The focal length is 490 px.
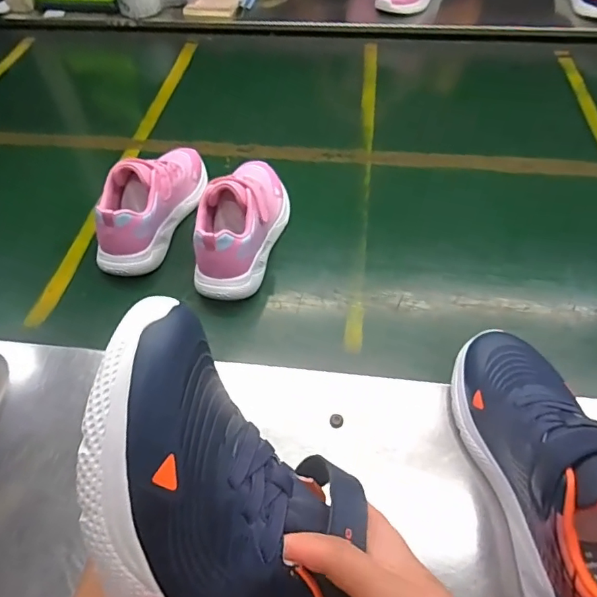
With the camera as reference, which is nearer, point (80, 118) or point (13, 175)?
point (13, 175)

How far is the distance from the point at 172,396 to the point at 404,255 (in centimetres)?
42.8

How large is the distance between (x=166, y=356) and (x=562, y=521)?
25.0 cm

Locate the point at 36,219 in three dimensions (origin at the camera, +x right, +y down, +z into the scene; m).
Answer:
(-0.428, -0.129, 0.797)

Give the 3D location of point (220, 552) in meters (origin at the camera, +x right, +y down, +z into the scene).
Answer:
(-0.037, 0.119, 0.228)

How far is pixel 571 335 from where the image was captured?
1.672 ft

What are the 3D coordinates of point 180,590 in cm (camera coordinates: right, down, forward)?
(-5.4, 13.4, 22.4)

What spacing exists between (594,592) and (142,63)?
113.2cm

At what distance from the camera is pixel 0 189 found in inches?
29.80

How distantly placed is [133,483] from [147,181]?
41.6 centimetres

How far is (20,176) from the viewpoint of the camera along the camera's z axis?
76.8 cm

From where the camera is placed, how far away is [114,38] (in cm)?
101.1

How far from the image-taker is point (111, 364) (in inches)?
8.19

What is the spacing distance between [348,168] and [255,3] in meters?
0.527

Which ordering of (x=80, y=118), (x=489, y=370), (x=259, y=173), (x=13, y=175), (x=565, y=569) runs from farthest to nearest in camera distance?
1. (x=80, y=118)
2. (x=13, y=175)
3. (x=259, y=173)
4. (x=489, y=370)
5. (x=565, y=569)

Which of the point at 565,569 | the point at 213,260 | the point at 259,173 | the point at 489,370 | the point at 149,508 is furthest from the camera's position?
the point at 259,173

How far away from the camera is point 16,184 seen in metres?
0.767

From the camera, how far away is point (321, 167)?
2.244 feet

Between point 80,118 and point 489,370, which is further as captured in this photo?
point 80,118

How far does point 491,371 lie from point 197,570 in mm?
273

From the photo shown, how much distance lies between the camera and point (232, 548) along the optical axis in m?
0.230

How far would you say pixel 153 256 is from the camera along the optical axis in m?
0.572

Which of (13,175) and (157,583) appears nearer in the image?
(157,583)
